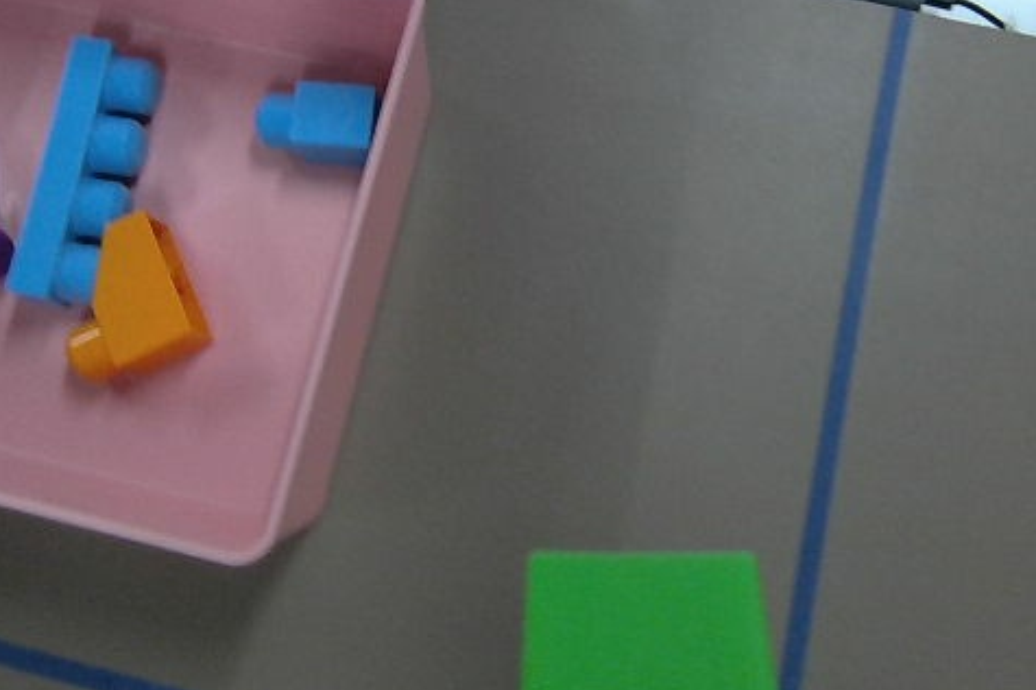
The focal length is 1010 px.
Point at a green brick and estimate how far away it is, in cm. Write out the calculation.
Pixel: (648, 645)
Opposite edges: (524, 656), (771, 656)
Apparent span = 771 - 524 = 247 px
Real span ≈ 3.2 cm
Depth = focal length * real span / apparent span = 1010 * 3.2 / 247 = 13.1 cm
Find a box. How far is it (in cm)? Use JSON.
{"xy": [203, 459], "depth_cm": 47.1}
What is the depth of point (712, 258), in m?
0.492
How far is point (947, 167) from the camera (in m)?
0.502
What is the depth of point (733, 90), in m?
0.514
